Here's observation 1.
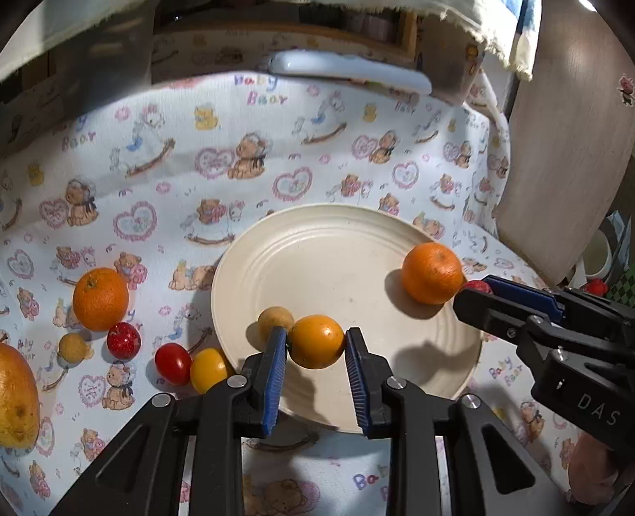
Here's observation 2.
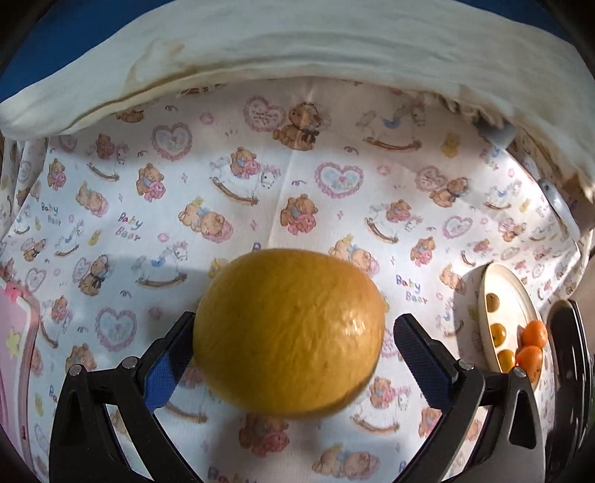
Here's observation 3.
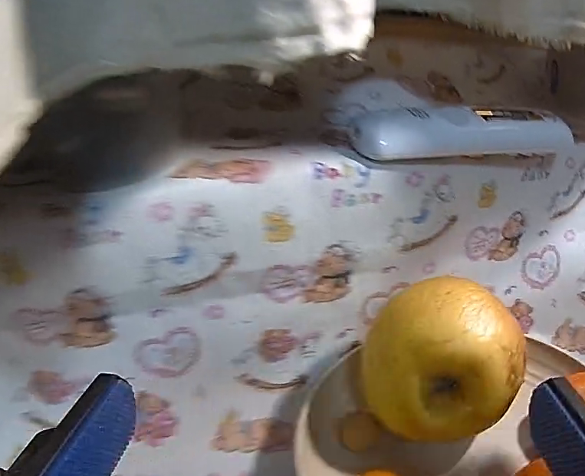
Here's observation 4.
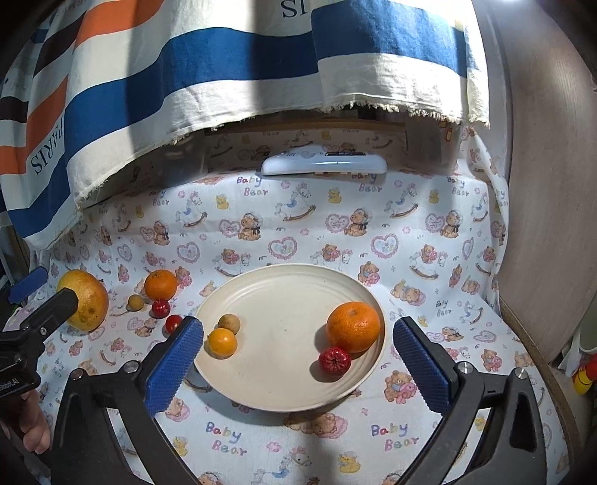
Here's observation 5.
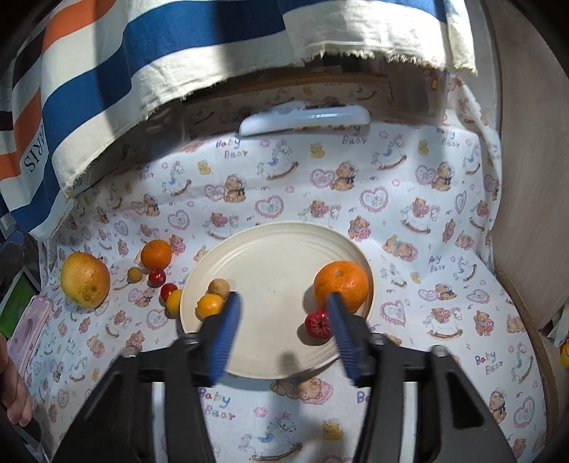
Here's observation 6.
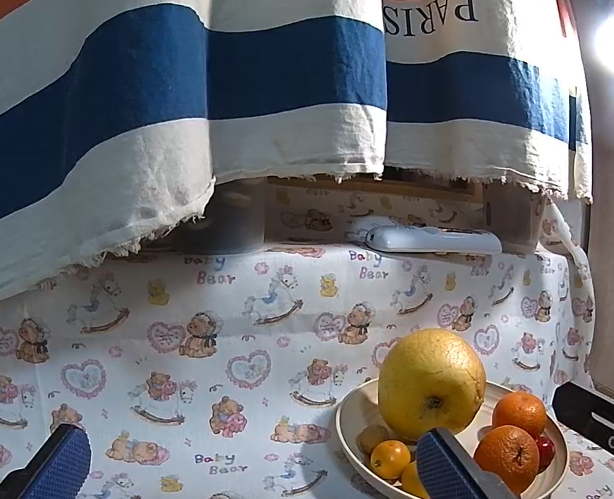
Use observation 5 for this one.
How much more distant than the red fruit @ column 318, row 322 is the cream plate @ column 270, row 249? 10.5cm
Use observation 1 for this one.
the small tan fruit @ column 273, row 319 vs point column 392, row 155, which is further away point column 392, row 155
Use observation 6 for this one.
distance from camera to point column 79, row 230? 16.3cm
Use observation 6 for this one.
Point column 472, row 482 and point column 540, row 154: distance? 33.2cm
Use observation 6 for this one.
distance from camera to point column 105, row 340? 25.0cm
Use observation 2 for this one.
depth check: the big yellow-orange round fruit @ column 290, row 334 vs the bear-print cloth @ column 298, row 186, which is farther the bear-print cloth
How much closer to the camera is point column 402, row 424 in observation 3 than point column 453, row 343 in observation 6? 6.6cm
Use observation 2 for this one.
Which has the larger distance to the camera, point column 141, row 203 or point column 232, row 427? point column 141, row 203
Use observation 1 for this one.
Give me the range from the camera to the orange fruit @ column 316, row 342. 11.1cm
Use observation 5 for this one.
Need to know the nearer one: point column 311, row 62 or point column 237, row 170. point column 237, row 170
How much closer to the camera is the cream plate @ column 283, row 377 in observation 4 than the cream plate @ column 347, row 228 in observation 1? 5.4cm
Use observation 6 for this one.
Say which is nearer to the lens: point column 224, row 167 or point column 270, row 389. point column 224, row 167
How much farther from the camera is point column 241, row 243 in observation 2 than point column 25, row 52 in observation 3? 5.1cm
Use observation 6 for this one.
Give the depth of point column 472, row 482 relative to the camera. 7.0cm
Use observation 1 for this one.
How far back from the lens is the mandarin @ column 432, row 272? 17.0cm
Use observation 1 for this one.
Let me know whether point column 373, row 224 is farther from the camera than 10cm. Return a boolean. true
